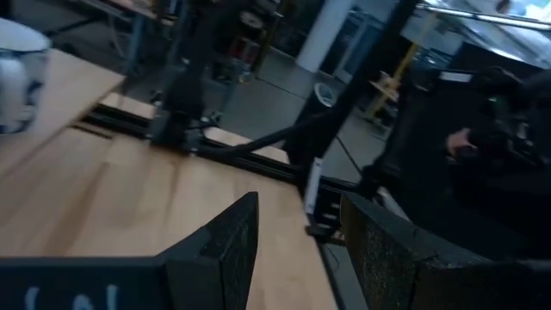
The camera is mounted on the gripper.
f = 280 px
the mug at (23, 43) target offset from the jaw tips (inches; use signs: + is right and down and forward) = [-10.6, -2.7, +8.1]
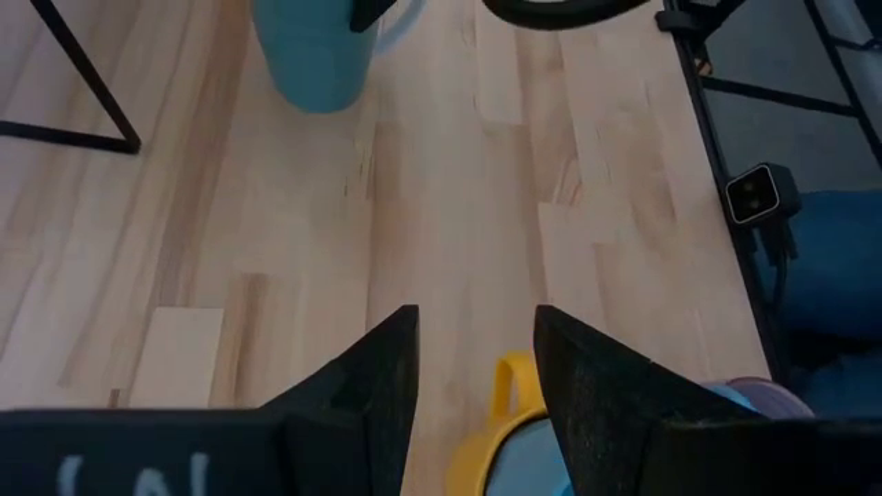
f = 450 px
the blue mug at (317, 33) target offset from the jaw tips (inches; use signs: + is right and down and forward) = [-3.6, -3.6, +8.6]
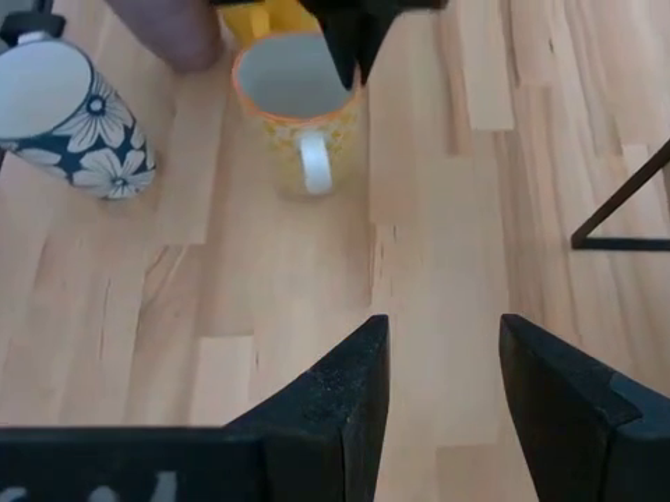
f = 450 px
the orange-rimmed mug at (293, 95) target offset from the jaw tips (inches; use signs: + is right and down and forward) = [-3.7, -1.9, +10.4]
